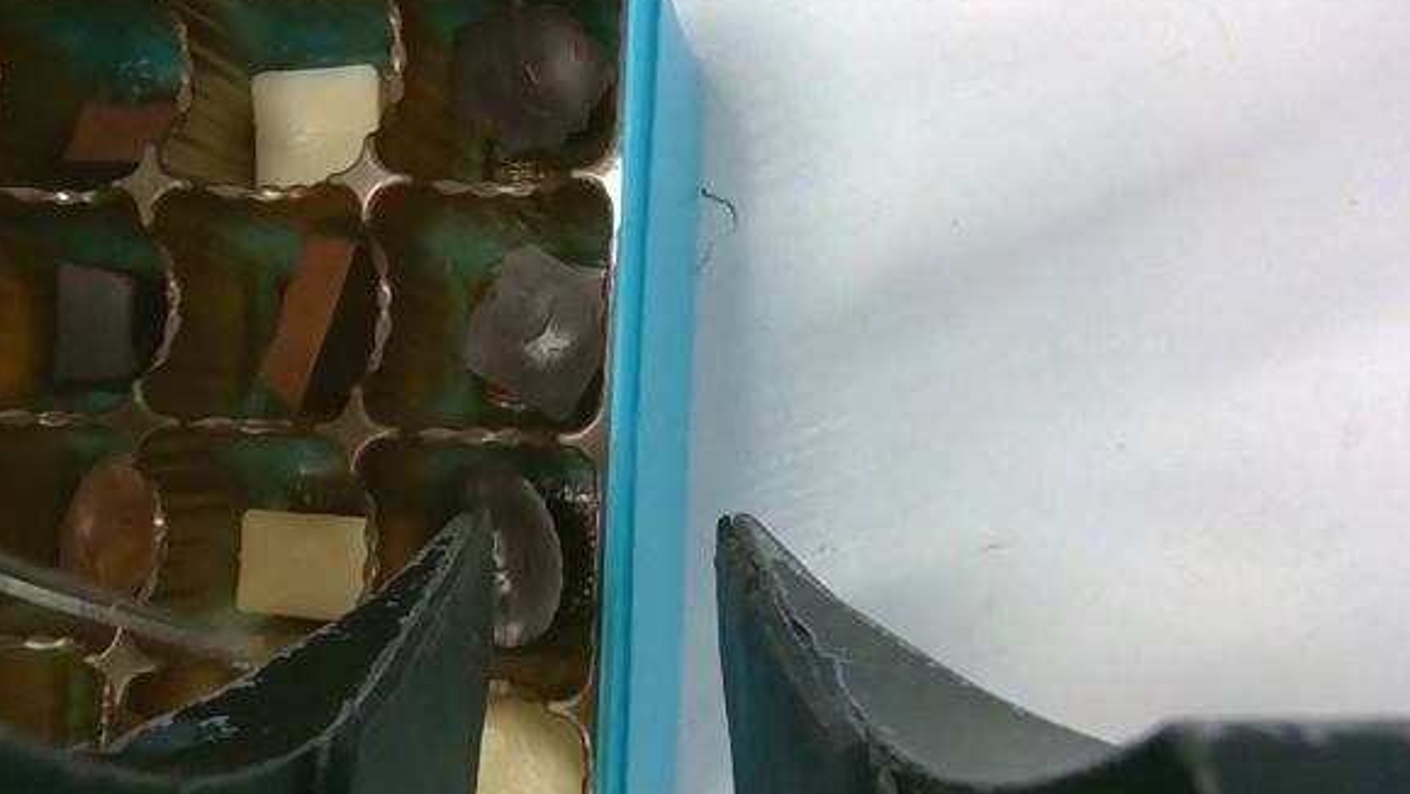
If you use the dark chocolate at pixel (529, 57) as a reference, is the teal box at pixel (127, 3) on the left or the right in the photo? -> Left.
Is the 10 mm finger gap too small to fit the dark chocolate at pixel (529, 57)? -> Yes.
